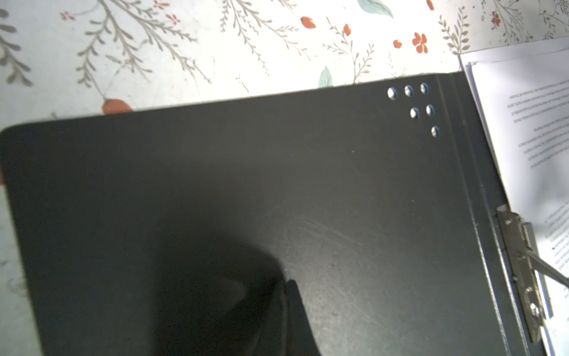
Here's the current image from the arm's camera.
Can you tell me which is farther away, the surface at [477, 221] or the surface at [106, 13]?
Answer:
surface at [477, 221]
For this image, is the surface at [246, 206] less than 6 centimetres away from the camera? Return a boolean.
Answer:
False
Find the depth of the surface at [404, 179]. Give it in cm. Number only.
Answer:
12.9
